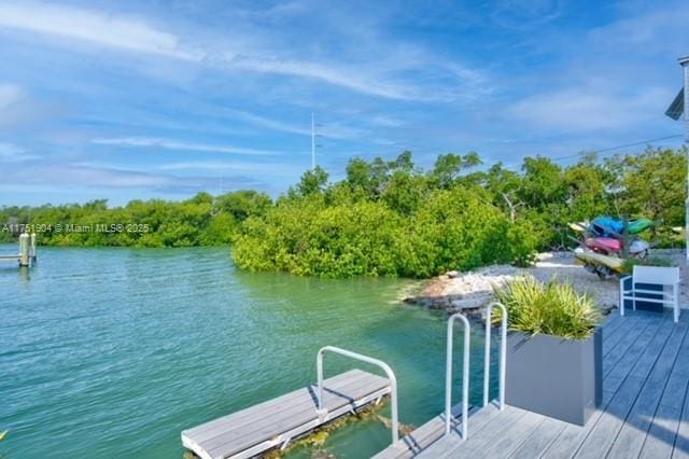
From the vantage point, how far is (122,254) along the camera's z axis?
93.8 ft

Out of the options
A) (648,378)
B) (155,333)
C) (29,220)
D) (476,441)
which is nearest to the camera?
(476,441)

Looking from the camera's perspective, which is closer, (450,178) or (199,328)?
(199,328)

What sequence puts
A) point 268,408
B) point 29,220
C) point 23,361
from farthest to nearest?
point 29,220
point 23,361
point 268,408

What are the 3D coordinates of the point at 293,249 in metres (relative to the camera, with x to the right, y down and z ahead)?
(-2.15, 0.84, 18.56)

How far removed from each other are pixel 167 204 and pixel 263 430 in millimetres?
37449

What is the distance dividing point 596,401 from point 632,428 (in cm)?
26

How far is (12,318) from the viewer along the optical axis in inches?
425

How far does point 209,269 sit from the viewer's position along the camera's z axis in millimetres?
20094

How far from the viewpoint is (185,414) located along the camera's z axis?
5215 millimetres

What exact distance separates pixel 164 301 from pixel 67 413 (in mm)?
7440

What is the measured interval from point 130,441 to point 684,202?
17685 millimetres

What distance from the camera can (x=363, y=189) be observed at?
2562 centimetres

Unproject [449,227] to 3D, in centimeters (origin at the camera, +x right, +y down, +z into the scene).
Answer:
(356, -5, 1497)

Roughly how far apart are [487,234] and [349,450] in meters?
11.6

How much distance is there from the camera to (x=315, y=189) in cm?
2508

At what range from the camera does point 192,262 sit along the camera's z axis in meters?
23.5

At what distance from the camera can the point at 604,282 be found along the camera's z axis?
10305 mm

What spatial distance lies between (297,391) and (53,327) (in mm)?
7772

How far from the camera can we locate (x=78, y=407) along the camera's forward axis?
558 centimetres

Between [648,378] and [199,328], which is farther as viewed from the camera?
[199,328]

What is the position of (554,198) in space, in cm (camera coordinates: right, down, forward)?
(951, -139, 1994)
